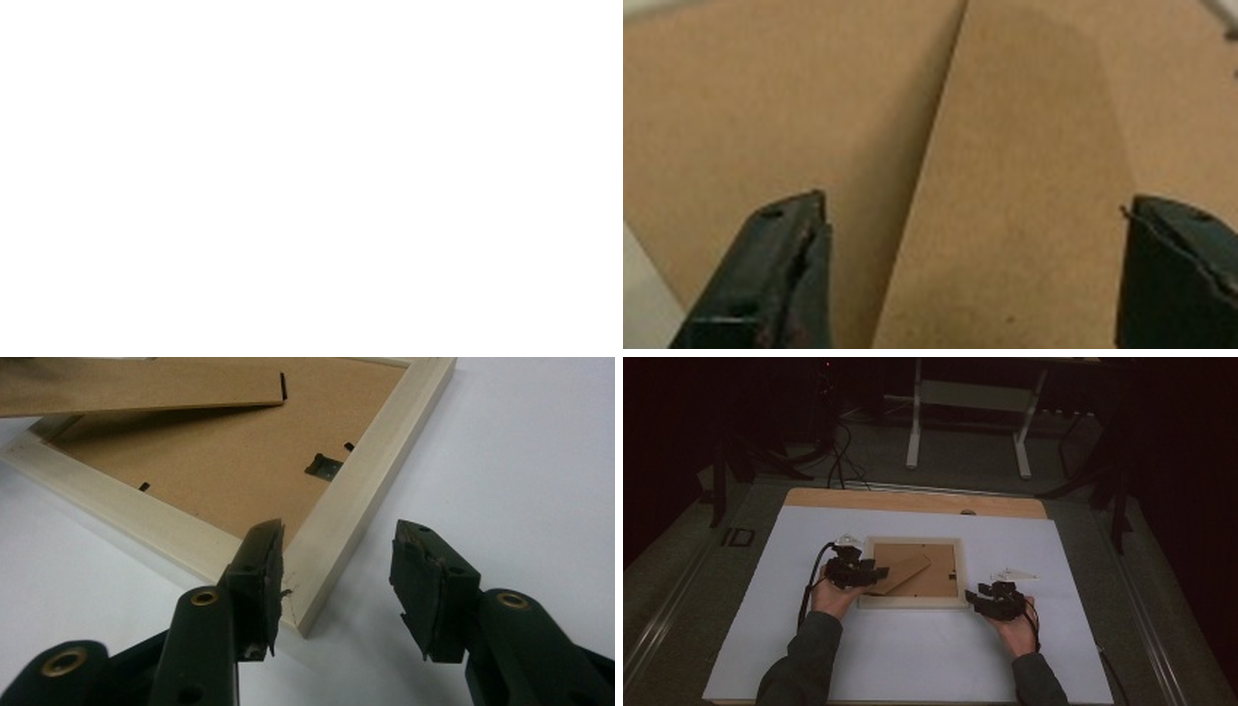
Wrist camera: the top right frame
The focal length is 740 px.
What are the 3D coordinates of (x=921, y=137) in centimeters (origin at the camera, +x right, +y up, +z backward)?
(-0.2, 0.9, -19.1)

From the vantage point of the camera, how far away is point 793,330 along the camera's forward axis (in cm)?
8.1

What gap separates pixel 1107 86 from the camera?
208mm

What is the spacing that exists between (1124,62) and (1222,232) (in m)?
0.144

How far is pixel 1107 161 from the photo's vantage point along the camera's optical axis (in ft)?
0.592

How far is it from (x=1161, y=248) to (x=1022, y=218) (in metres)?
0.054

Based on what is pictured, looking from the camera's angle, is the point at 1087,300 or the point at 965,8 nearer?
the point at 1087,300

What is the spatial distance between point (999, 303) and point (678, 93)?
3.94 inches

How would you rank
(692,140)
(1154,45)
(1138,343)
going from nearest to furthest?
(1138,343) < (692,140) < (1154,45)

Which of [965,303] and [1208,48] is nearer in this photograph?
[965,303]

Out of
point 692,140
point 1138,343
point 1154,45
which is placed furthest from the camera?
point 1154,45

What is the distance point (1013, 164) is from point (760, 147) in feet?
0.197

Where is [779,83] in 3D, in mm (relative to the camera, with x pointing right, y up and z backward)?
(-38, 23, -187)

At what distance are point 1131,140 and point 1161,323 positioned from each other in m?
0.126

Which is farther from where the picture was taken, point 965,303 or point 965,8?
point 965,8

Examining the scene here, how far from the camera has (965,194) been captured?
147 millimetres

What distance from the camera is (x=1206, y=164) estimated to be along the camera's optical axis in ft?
0.706

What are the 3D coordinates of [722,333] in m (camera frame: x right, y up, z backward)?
(-0.021, -0.016, -0.072)

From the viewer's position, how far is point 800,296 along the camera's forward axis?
85 mm

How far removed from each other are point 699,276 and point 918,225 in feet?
0.173

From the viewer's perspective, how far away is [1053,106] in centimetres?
19.0

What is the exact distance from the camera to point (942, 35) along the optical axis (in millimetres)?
213

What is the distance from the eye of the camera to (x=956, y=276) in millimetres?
121
